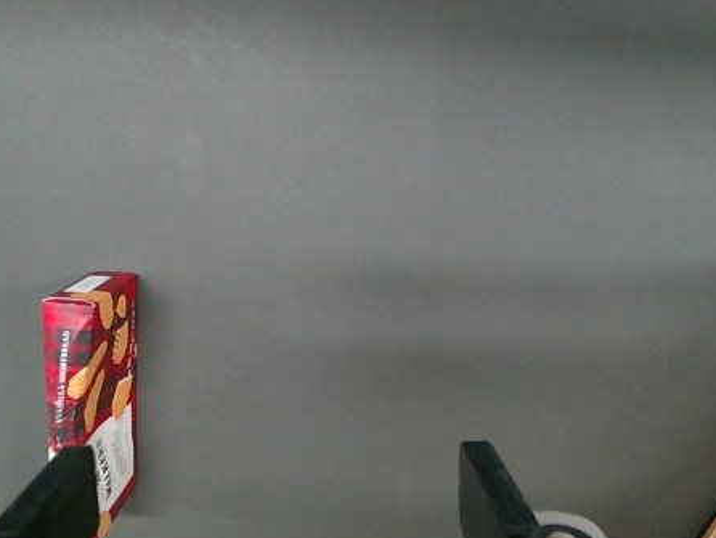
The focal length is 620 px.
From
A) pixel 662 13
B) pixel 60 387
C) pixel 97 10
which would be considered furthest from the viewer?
pixel 662 13

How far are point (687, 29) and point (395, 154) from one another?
0.868ft

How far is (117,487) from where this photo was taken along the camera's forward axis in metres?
0.53

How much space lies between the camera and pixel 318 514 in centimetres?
57.6

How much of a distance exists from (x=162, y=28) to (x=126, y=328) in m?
0.25

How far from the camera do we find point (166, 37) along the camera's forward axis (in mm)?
492

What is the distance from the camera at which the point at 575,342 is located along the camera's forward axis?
56.6 cm

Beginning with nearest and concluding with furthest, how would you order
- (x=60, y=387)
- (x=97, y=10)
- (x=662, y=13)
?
(x=60, y=387), (x=97, y=10), (x=662, y=13)

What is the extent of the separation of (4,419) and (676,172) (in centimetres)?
62.5

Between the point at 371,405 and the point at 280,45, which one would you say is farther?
the point at 371,405

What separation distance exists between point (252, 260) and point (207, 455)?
0.18 m

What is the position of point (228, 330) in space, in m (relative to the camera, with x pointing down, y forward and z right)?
(0.053, 0.539, -0.113)

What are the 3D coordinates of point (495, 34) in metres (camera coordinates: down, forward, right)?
(-0.193, 0.513, 0.113)

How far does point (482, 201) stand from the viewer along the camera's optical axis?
21.11 inches

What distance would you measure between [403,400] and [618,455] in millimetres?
206

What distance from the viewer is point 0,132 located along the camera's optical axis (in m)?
0.49

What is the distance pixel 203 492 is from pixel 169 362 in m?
0.12

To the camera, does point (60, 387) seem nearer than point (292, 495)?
Yes

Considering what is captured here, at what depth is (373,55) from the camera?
1.665 ft

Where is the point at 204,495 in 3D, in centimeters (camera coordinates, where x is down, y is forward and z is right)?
(20.6, 56.3, -14.0)

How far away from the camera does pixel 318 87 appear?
0.51 metres

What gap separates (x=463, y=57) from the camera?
51.4cm
